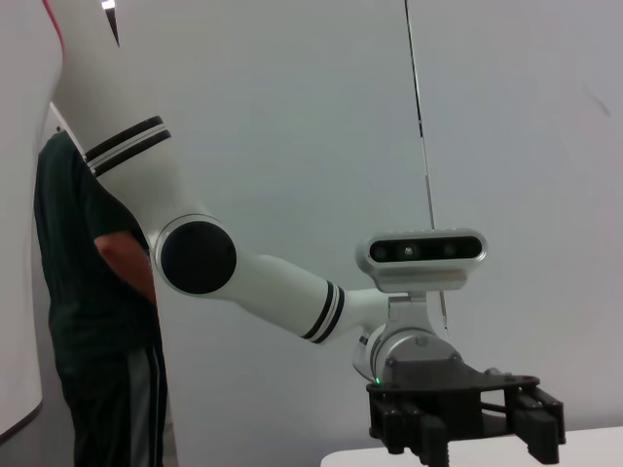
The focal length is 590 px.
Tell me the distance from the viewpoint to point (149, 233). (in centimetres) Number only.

46.2

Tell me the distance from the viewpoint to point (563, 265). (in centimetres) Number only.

76.7

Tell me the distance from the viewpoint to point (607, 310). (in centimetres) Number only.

76.1

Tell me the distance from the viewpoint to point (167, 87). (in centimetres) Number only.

80.4

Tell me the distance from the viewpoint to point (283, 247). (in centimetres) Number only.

79.4

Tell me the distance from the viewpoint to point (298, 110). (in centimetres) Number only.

79.0

